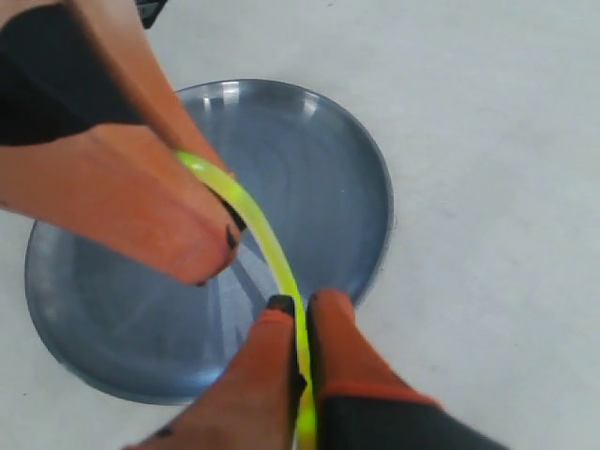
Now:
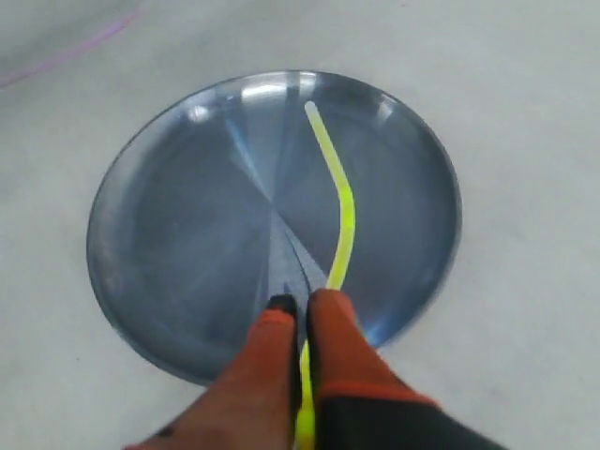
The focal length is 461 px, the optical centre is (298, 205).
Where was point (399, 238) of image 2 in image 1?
[336, 231]
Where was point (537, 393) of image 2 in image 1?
[477, 362]
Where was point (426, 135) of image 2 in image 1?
[352, 128]
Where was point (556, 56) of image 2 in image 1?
[471, 36]
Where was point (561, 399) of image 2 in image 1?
[499, 365]
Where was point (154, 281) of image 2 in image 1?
[98, 308]
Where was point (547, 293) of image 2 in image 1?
[479, 265]
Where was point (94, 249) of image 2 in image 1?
[34, 284]
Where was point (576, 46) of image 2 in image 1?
[488, 24]
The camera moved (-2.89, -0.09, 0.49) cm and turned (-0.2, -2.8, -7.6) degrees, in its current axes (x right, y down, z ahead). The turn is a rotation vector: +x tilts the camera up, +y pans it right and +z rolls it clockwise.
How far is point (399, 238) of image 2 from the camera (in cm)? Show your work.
Match in image 1: (336, 231)
Lens distortion: small
Corrected for the turn = (336, 231) rotated by (0.2, 2.8, 7.6) degrees = (355, 236)
Parallax in x = 355 - 399 = -44 px
Pixels from centre = 355 - 298 = 57 px
Depth = (focal length * move right - pixels from centre * move ahead) / parallax = (461 * (-2.89) - 57 * 0.49) / (-44) = (-1332.29 - 27.93) / (-44) = -1360.22 / (-44) = 30.9 cm
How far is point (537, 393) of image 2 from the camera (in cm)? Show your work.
Match in image 1: (477, 362)
Lens distortion: small
Corrected for the turn = (477, 362) rotated by (0.2, 2.8, 7.6) degrees = (480, 387)
Parallax in x = 480 - 537 = -57 px
Pixels from centre = 480 - 298 = 182 px
Depth = (focal length * move right - pixels from centre * move ahead) / parallax = (461 * (-2.89) - 182 * 0.49) / (-57) = (-1332.29 - 89.18) / (-57) = -1421.47 / (-57) = 24.9 cm
